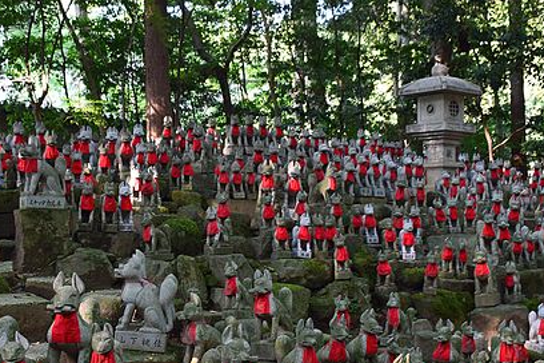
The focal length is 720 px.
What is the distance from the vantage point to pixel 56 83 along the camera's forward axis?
23387mm

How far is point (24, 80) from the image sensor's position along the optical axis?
720 inches

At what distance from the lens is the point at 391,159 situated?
18424 mm

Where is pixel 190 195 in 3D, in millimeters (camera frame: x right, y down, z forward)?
(-1541, 265, 13502)

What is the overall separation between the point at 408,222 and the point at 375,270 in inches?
43.2

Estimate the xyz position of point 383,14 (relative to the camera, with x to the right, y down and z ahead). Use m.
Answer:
(3.44, -5.19, 23.30)

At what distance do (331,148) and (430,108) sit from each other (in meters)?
2.53

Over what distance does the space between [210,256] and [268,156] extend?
5.46 m

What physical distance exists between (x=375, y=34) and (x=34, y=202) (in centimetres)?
1802

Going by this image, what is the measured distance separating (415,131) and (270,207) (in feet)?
21.0

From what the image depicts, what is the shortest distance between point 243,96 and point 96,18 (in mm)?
7082

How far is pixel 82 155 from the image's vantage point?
13696 millimetres

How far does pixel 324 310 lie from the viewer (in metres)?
10.9

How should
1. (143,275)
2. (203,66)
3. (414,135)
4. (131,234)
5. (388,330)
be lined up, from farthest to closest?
(203,66) > (414,135) > (131,234) > (388,330) > (143,275)

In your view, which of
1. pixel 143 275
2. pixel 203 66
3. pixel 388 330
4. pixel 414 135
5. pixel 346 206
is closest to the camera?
pixel 143 275

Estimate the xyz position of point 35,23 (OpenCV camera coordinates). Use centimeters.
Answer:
(-640, -427, 1945)

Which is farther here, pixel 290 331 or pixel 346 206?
pixel 346 206

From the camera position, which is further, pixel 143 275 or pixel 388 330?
pixel 388 330

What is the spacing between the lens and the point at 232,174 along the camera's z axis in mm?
14111

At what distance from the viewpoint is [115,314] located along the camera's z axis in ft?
26.8

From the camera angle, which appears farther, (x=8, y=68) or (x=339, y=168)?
(x=8, y=68)

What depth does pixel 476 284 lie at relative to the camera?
1218 centimetres

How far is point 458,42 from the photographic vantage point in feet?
77.2
